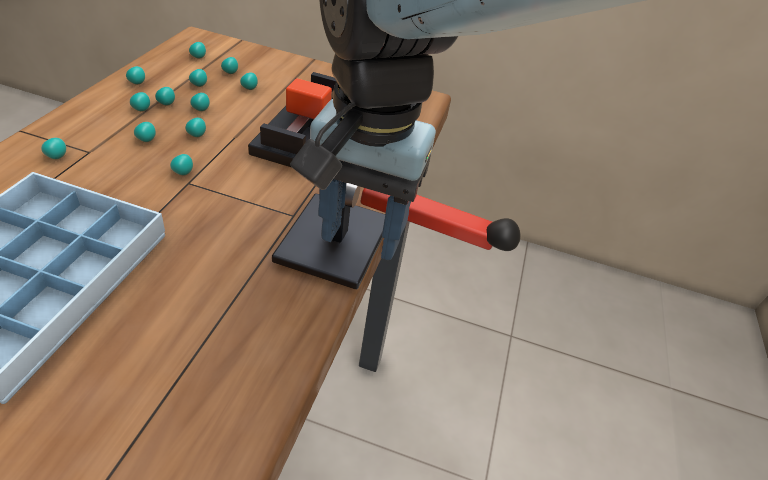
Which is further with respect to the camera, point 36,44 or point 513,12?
point 36,44

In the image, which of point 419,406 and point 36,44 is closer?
point 419,406

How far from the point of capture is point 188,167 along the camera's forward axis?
0.661 meters

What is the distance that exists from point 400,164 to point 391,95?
0.194 ft

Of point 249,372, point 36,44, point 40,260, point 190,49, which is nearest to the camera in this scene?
point 249,372

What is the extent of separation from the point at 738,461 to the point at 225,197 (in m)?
1.419

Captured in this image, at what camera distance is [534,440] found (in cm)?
131.9

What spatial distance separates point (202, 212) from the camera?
2.054ft

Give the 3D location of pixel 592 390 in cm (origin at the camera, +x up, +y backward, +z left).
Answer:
(-40.5, -144.5, -56.0)

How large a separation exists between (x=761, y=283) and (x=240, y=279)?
174.0cm

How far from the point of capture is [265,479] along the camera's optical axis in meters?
0.421

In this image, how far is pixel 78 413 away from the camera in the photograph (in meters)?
0.437

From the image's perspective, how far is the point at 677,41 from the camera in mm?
1324

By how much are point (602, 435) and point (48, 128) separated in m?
1.343

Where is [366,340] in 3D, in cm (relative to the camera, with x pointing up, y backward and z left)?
(-24.7, -132.2, 4.3)

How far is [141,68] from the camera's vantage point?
2.638 ft

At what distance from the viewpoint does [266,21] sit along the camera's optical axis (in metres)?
1.627

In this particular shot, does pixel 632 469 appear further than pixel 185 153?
Yes

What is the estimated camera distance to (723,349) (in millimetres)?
1607

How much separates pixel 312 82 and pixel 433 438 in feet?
2.988

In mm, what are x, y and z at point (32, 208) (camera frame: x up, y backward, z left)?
(34, -586, 383)

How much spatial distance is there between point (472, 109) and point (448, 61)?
0.161 meters

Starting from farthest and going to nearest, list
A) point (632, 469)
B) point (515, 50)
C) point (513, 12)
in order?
point (515, 50) > point (632, 469) > point (513, 12)
